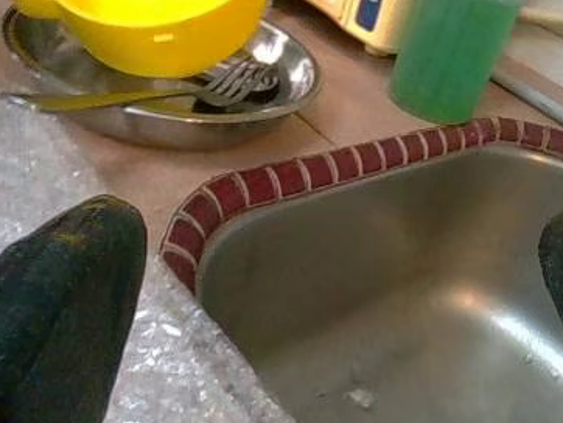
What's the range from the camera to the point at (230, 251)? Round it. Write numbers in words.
eleven inches
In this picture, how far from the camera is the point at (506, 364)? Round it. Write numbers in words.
eighteen inches
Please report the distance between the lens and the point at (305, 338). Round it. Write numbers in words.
sixteen inches
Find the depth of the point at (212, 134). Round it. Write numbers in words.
twelve inches
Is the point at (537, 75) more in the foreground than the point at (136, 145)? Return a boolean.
false
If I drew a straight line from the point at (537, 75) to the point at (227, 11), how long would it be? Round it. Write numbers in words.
thirteen inches
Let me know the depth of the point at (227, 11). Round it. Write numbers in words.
eleven inches
